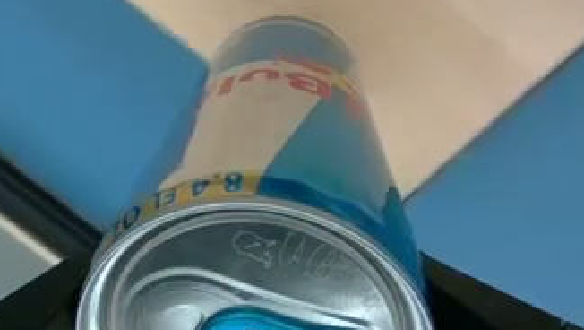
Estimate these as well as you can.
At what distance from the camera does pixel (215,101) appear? Pixel (215,101) sits about 0.118 meters away.
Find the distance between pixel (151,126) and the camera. About 0.289 meters from the camera.
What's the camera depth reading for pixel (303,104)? 0.111 meters or so.
